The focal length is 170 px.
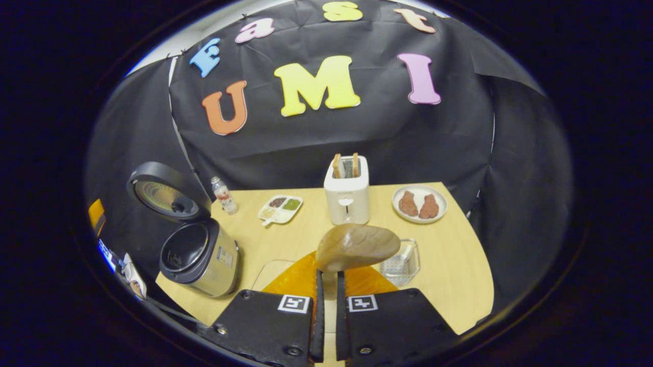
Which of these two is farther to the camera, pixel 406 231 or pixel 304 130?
pixel 304 130

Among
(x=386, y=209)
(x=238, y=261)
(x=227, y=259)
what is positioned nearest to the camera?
(x=227, y=259)

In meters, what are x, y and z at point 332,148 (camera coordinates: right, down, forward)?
(0.027, -0.200, 0.729)

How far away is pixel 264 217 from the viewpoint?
1.881 ft

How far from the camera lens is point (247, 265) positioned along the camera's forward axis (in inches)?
15.50

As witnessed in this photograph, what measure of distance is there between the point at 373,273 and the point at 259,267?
415 millimetres

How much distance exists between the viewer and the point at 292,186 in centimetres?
86.1

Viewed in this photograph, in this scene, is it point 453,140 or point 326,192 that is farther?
point 453,140

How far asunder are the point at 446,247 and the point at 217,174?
3.815 ft

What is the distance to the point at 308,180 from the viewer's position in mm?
830

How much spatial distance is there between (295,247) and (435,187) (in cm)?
59.3

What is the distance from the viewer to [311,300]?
0.062 m

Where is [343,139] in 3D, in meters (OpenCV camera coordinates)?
(0.075, -0.237, 0.705)

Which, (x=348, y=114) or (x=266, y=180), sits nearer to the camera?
(x=348, y=114)

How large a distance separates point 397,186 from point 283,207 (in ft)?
1.529

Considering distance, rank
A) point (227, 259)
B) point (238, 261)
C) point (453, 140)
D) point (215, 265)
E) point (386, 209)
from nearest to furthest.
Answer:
point (215, 265) < point (227, 259) < point (238, 261) < point (386, 209) < point (453, 140)

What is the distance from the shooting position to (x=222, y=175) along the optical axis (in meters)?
0.846

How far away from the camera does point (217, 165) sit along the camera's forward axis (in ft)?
2.638

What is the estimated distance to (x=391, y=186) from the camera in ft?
2.100

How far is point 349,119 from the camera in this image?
2.150 ft

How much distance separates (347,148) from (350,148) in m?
0.014

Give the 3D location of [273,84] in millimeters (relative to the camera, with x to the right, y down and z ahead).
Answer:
(-250, -541, 593)

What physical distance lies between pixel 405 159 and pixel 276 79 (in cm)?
74.9
